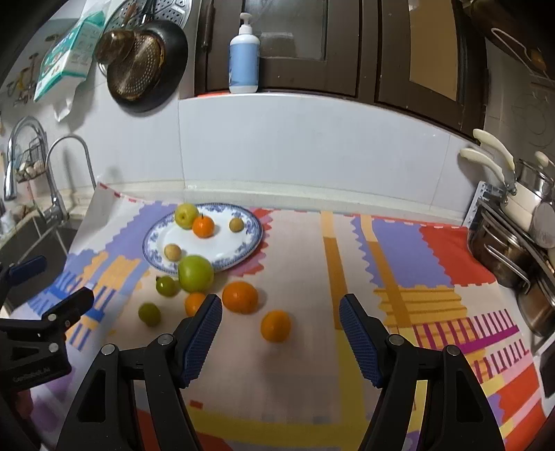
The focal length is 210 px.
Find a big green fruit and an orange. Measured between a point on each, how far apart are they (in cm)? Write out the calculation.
Big green fruit: pixel (195, 271), depth: about 23.6 cm
Orange: pixel (239, 296), depth: about 22.8 cm
Gap in the image plane: about 6.1 cm
Depth gap = 23.6 - 22.8 = 0.8 cm
Distance = sqrt(gap in the image plane^2 + depth gap^2) = sqrt(6.1^2 + 0.8^2) = 6.2 cm
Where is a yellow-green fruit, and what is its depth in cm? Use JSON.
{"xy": [149, 314], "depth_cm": 20.6}
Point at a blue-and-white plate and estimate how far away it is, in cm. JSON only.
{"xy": [224, 249], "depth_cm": 34.2}
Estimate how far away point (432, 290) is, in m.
0.282
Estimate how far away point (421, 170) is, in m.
0.381
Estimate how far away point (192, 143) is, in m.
0.394
